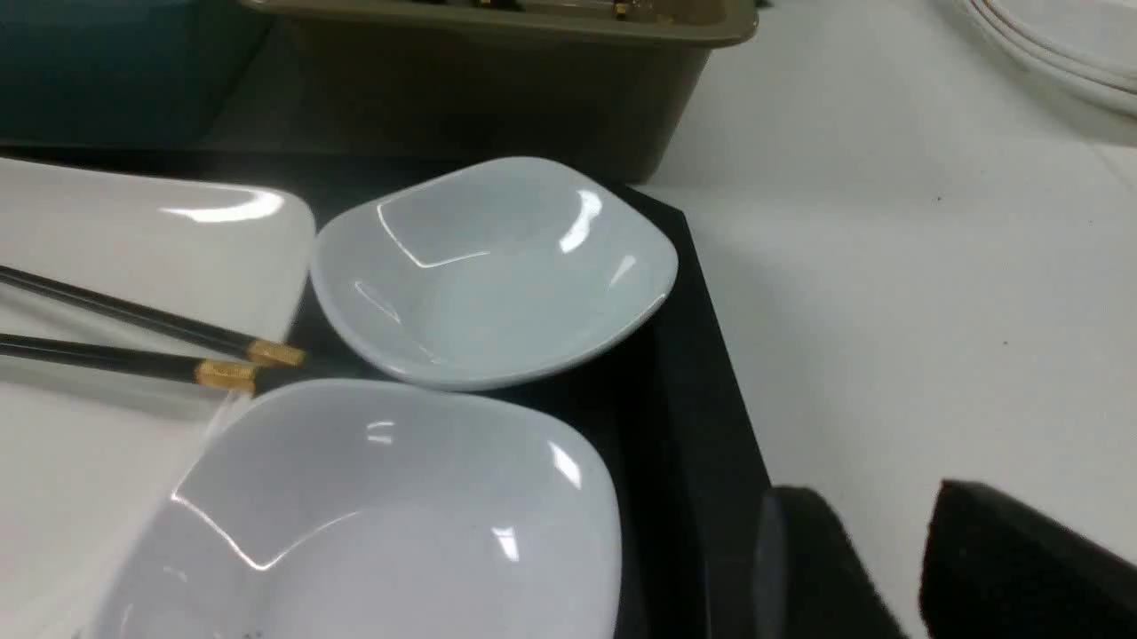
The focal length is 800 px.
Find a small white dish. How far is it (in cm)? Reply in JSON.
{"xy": [495, 272], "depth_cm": 34.1}
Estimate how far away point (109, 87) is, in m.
0.365
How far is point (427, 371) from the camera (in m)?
0.266
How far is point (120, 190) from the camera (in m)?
0.353
